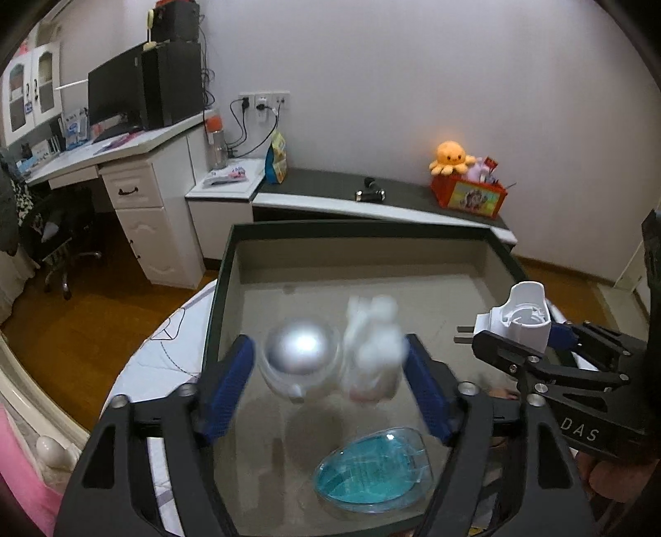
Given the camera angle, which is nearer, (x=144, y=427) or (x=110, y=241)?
(x=144, y=427)

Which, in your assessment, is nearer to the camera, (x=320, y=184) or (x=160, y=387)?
(x=160, y=387)

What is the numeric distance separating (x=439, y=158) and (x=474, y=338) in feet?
3.516

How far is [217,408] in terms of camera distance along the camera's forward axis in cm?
6.9

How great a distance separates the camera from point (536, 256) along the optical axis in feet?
4.478

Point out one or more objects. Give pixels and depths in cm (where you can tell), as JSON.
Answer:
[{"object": "dark-rimmed tray", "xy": [218, 298], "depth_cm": 16.3}, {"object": "low shelf", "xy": [330, 186], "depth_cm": 106.8}, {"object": "red printed box", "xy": [471, 196], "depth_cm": 97.3}, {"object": "clear shell", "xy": [299, 359]}]

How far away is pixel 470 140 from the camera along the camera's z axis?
97.5 centimetres

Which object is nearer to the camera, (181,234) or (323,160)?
(181,234)

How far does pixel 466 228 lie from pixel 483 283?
0.230 feet

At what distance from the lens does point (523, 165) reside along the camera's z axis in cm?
98.3

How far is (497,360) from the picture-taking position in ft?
0.372

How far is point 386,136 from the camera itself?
3.405 feet

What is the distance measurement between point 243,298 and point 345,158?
1093mm

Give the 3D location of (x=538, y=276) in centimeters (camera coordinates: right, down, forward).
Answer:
(155.4, 3.7, 136.0)

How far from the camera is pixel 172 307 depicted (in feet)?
3.387

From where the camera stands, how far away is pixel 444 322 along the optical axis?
0.720ft

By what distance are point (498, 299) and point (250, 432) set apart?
27.4 cm

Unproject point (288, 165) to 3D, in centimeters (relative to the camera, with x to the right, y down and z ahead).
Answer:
(-17.5, -53.2, 118.4)
